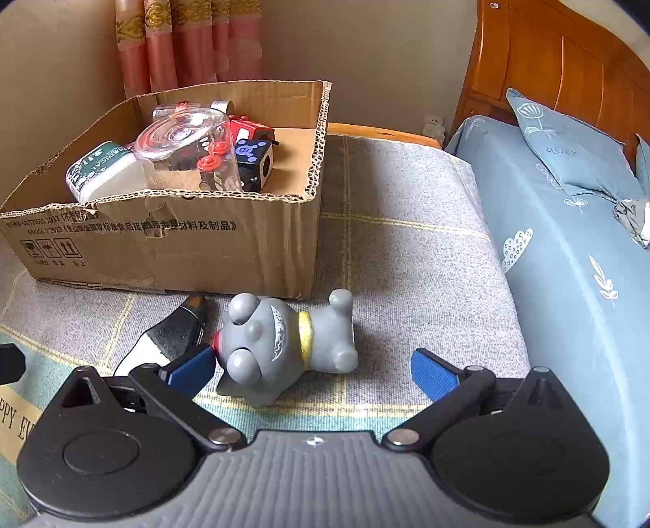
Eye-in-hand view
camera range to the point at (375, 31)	79.1 cm.
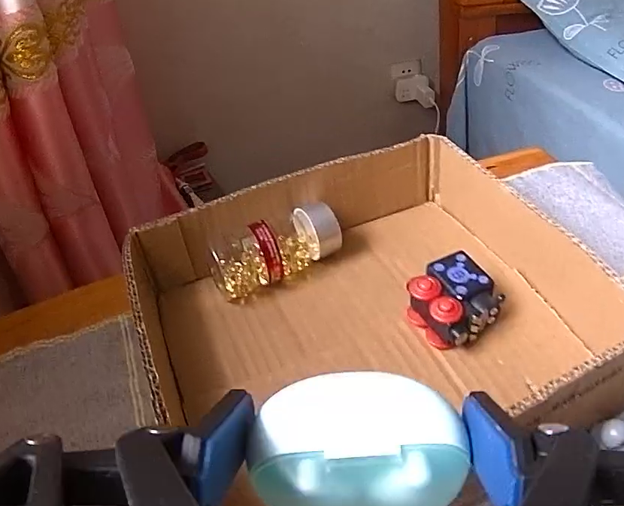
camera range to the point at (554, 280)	33.4 cm.
